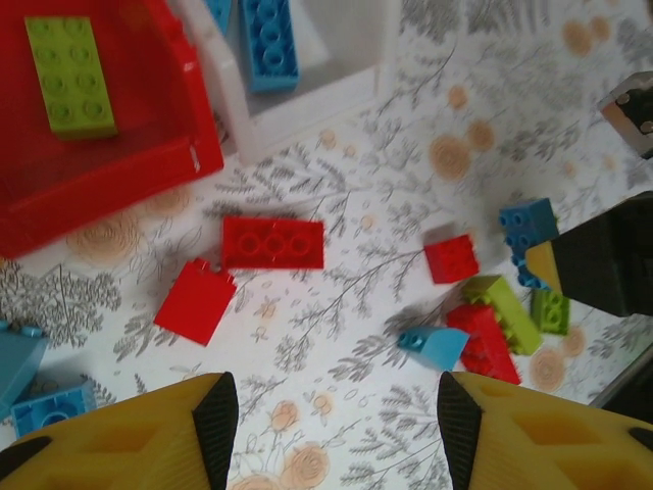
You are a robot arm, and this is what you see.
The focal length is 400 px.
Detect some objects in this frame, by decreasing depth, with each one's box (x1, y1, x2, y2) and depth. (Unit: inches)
- green toy brick: [462, 276, 543, 355], 11.7 in
- red toy brick: [424, 235, 480, 284], 11.7 in
- red toy brick: [447, 305, 520, 385], 11.2 in
- white plastic box: [170, 0, 402, 165], 11.1 in
- blue toy brick: [499, 198, 559, 290], 10.8 in
- blue toy brick: [398, 327, 469, 371], 10.7 in
- blue toy brick: [239, 0, 299, 93], 10.2 in
- red toy brick: [222, 216, 324, 270], 9.7 in
- red toy brick: [154, 258, 237, 346], 8.6 in
- green toy brick: [24, 16, 117, 139], 8.6 in
- blue toy brick: [11, 382, 97, 438], 7.8 in
- blue toy brick: [0, 321, 48, 420], 7.7 in
- red plastic box: [0, 0, 223, 258], 7.4 in

